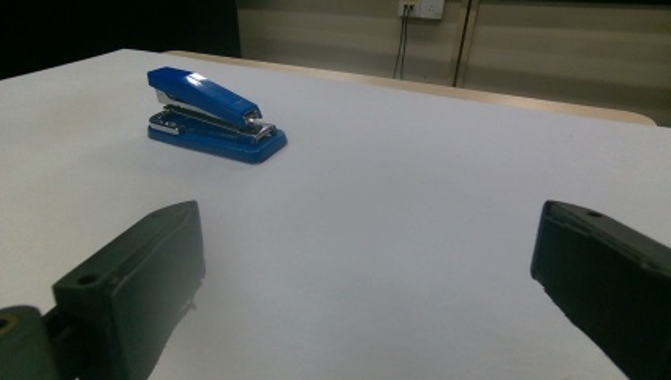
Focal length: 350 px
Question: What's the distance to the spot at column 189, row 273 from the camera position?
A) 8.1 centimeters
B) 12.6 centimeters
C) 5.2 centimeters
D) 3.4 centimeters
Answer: A

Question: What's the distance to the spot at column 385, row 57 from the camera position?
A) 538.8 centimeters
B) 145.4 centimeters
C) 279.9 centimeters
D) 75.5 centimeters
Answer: B

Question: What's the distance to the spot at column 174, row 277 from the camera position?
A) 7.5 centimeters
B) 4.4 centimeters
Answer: A

